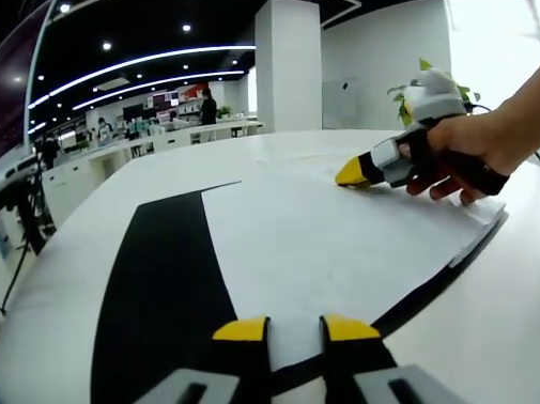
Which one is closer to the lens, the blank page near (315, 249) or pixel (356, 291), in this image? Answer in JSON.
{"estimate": "pixel (356, 291)"}
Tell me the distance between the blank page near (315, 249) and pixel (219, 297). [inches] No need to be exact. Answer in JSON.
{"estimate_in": 3}
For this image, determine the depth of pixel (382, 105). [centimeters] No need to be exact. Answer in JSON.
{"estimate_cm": 255}
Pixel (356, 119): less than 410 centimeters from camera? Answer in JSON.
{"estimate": true}
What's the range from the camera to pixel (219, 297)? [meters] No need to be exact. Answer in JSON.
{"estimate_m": 0.14}
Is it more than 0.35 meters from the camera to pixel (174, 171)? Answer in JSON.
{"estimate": true}
